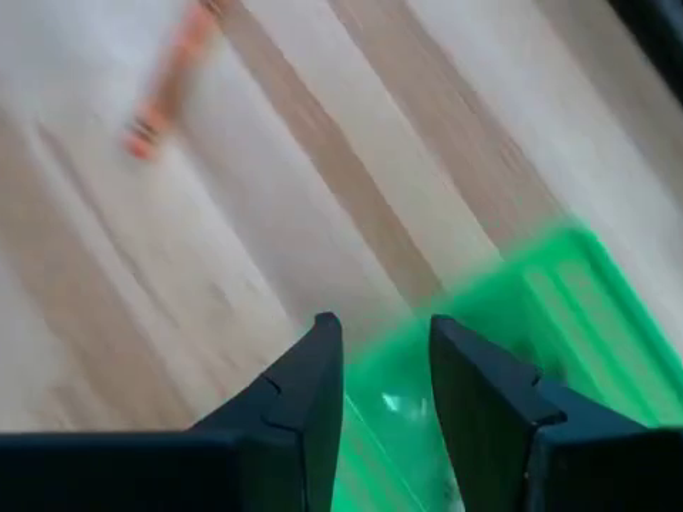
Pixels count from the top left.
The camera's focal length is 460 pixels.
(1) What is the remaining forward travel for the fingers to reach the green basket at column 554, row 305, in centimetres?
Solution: 6.8 cm
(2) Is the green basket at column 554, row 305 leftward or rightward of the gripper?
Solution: right
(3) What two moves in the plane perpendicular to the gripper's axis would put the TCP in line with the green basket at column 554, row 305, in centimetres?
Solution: right by 7.1 cm; down by 2.6 cm
